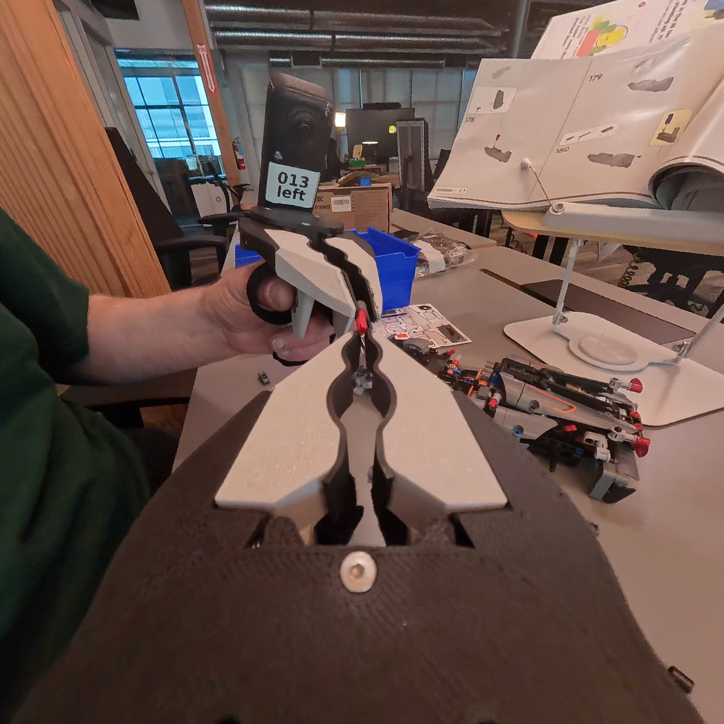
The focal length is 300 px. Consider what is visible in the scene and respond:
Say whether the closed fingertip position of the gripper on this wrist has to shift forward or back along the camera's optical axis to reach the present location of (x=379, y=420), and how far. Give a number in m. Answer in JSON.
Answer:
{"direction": "forward", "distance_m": 0.172}

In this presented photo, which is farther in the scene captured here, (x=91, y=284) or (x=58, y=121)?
(x=91, y=284)

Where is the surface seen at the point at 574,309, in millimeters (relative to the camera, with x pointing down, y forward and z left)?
(-90, 516, -362)

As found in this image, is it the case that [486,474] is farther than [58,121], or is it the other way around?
[58,121]

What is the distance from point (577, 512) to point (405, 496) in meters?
0.04

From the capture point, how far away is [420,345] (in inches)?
13.99

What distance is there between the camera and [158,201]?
3.823 feet

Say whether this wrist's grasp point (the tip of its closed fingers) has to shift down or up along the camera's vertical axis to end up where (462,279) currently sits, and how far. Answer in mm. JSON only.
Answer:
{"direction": "up", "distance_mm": 163}

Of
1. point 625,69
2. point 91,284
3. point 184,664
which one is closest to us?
point 184,664

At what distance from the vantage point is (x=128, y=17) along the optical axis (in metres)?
3.96

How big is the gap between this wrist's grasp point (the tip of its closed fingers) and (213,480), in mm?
100

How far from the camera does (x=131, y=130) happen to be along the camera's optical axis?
424.8 centimetres

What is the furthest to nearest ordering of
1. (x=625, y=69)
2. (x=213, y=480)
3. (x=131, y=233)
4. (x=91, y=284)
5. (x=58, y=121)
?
(x=131, y=233)
(x=91, y=284)
(x=58, y=121)
(x=625, y=69)
(x=213, y=480)

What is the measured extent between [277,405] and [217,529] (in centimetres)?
3.6

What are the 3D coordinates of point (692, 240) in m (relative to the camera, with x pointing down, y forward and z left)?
(-0.108, 0.271, -0.295)

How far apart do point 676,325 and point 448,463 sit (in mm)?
602

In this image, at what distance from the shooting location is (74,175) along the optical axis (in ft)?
1.55

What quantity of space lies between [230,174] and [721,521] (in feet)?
17.27

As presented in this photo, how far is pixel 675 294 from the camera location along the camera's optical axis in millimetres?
1854

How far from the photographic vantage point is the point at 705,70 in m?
0.29

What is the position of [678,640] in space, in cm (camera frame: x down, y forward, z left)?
(15.8, 17.3, -18.0)

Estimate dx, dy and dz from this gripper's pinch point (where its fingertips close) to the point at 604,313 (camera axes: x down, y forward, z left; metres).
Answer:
(-0.065, 0.348, -0.398)

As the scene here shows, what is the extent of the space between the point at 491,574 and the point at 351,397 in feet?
0.22

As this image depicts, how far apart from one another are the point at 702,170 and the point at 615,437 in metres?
0.21

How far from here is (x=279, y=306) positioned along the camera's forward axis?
19.6cm

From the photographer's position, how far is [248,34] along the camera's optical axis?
4663 millimetres

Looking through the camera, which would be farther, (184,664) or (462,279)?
(462,279)
